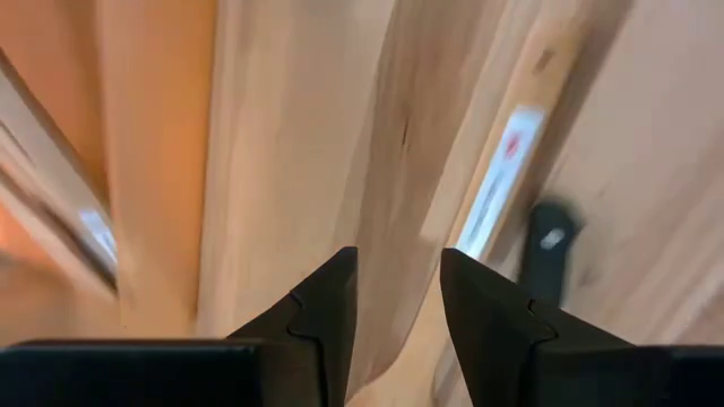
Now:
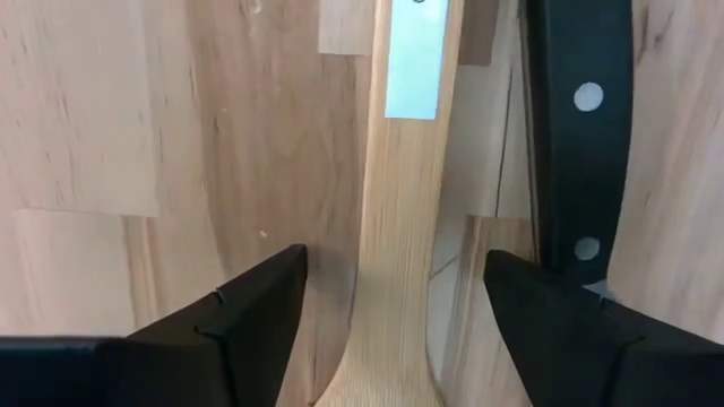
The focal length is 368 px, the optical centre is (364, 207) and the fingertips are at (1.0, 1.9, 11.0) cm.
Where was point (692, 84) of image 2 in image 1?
[607, 302]
